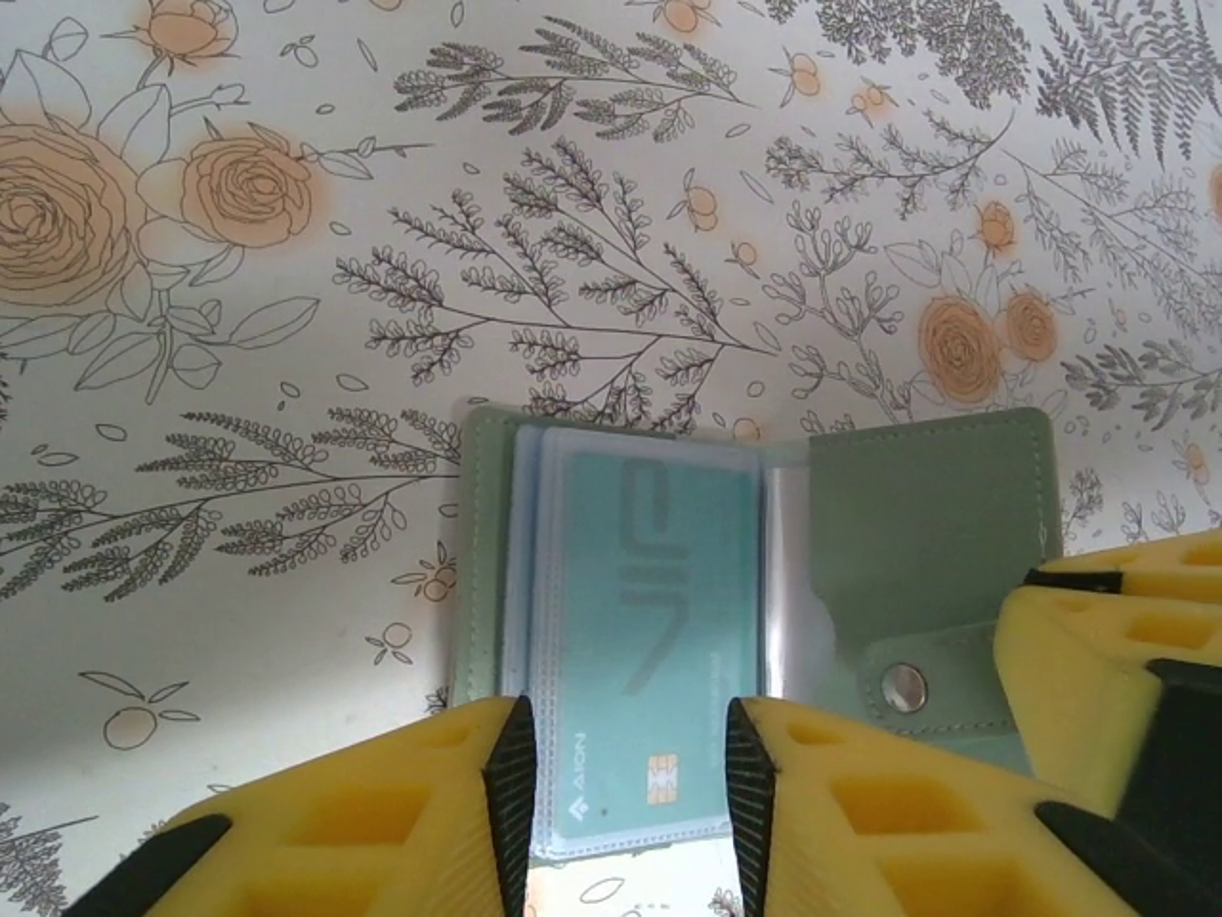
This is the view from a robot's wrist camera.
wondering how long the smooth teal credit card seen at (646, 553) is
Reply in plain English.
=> The span of the smooth teal credit card seen at (646, 553) along its longest direction is 3.8 in.
